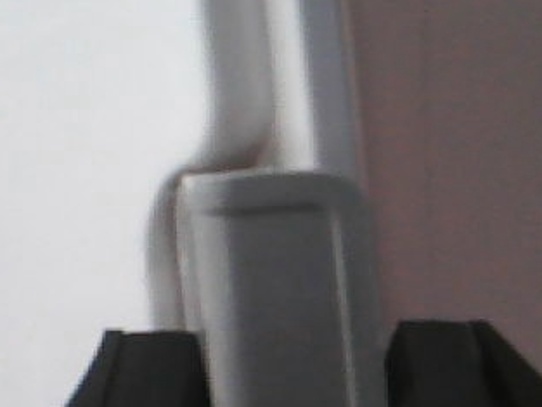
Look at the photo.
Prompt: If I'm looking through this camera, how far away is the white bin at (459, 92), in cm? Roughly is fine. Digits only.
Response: 18

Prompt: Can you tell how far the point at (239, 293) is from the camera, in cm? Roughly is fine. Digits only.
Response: 10

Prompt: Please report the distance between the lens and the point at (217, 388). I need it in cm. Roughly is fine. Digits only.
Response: 10

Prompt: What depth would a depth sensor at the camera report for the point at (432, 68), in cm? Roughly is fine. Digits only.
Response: 17

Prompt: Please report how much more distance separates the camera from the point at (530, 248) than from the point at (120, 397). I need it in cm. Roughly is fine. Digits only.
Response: 12

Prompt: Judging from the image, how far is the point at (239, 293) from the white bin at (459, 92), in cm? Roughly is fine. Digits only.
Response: 10

